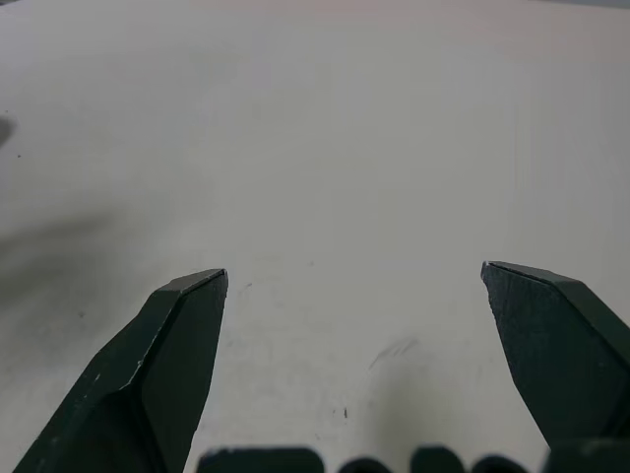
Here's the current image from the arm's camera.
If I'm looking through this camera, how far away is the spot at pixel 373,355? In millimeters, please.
171
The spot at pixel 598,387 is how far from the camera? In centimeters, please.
6.4
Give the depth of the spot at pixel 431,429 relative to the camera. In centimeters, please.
14.7
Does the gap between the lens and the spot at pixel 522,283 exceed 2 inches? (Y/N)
Y
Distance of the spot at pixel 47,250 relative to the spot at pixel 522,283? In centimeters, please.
23.2
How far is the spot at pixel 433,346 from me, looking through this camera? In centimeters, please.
17.1
